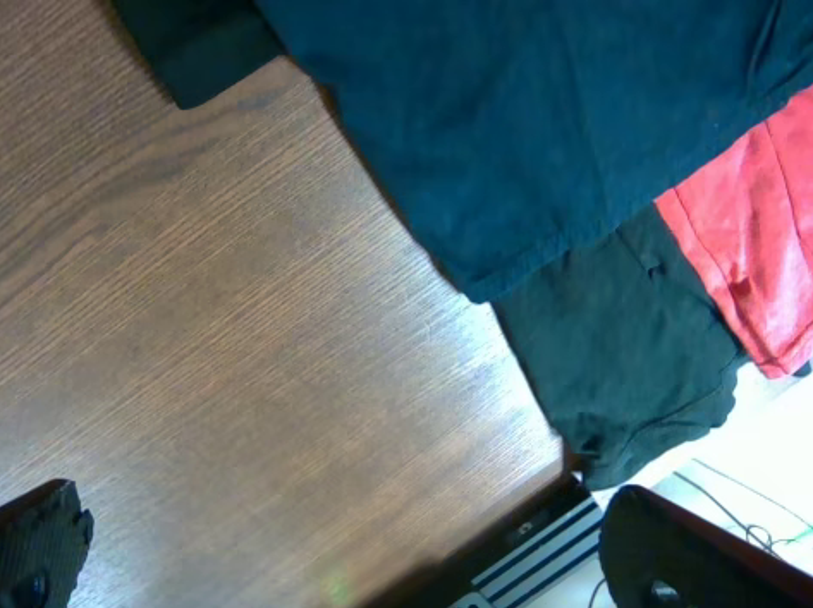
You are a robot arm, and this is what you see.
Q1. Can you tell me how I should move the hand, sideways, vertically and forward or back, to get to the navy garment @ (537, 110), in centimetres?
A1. Right 9.0 cm / up 4.7 cm / forward 20.3 cm

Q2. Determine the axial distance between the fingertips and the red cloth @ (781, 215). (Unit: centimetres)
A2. 23.9 cm

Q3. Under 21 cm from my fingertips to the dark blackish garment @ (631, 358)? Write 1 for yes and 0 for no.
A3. 0

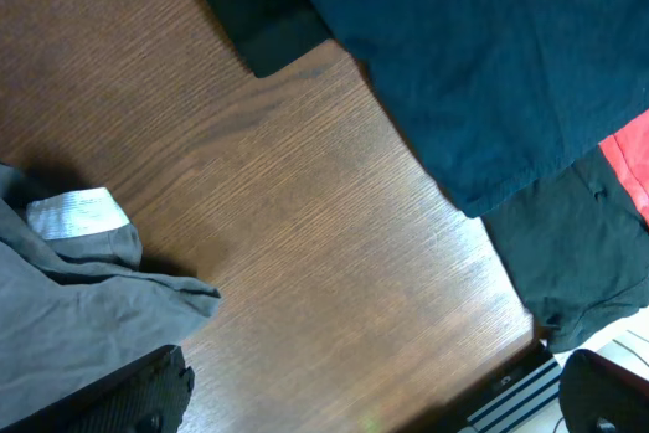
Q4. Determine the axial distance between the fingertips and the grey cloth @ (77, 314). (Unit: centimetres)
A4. 13.4 cm

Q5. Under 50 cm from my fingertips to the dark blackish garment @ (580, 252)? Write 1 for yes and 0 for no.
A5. 1

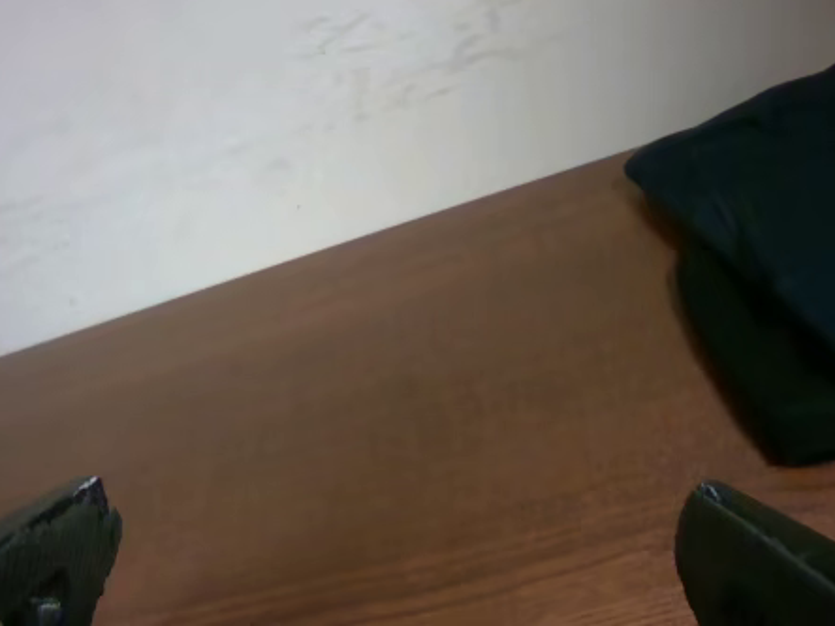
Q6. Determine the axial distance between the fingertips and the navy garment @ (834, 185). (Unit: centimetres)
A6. 31.1 cm

